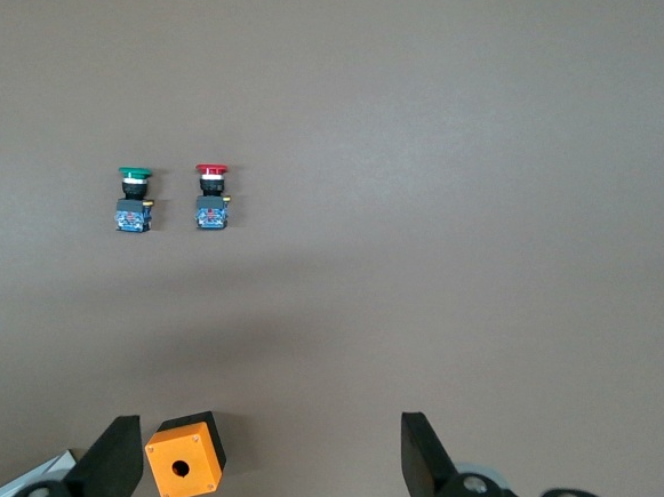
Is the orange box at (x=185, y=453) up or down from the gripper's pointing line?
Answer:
Down
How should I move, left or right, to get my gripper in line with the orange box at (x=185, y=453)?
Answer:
Left
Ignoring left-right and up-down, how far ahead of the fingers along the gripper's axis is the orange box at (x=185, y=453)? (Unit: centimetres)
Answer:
Approx. 35.5 centimetres
